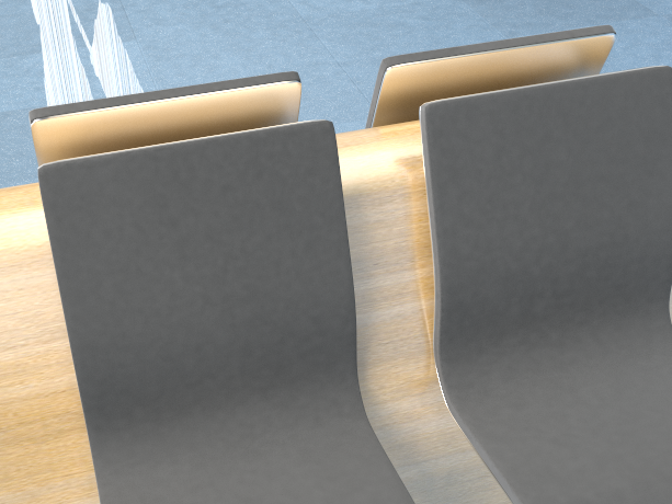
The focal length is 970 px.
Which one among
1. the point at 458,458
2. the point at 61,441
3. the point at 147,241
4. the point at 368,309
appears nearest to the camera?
the point at 147,241

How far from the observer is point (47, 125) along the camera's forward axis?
166 cm

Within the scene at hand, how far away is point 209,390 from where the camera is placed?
1698 millimetres

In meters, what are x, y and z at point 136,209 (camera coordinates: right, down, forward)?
(-0.32, -0.07, 1.56)

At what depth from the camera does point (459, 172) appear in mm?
1712

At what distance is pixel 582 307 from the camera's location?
1883mm

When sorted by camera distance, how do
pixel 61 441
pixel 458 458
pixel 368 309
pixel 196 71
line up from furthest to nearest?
pixel 196 71 > pixel 458 458 > pixel 368 309 > pixel 61 441

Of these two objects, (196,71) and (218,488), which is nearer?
(218,488)

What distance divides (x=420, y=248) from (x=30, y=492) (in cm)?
82

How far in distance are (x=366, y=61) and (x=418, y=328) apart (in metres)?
2.27

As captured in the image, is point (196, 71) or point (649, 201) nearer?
point (649, 201)

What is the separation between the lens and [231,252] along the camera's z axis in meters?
1.62

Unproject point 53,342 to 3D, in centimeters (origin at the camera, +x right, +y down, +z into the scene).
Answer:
(-48, 15, 164)

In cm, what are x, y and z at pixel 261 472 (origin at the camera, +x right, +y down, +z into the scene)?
(-13, 38, 166)

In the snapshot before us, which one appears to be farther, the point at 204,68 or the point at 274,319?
the point at 204,68

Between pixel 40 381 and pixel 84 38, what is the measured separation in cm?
133

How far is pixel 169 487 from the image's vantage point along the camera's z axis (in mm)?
1638

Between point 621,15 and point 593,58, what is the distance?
250 centimetres

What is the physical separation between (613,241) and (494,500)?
58 cm

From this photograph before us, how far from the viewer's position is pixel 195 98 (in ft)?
5.65

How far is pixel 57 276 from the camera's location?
1.54 meters

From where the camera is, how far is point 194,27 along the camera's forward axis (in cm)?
421

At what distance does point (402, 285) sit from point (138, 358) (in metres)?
0.51
